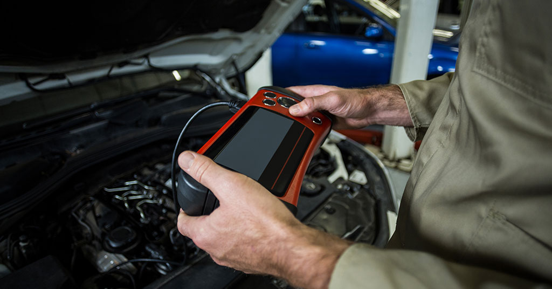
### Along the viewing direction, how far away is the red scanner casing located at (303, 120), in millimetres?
approximately 469 millimetres

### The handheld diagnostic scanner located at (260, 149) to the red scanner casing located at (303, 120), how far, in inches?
approximately 3.5 inches

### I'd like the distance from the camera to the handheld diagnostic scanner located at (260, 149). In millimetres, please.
approximately 410 millimetres

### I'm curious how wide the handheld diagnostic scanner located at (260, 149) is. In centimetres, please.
approximately 14.0 centimetres

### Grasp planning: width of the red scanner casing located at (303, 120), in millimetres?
approximately 122 millimetres

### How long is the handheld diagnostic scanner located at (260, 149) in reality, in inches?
approximately 8.1 inches

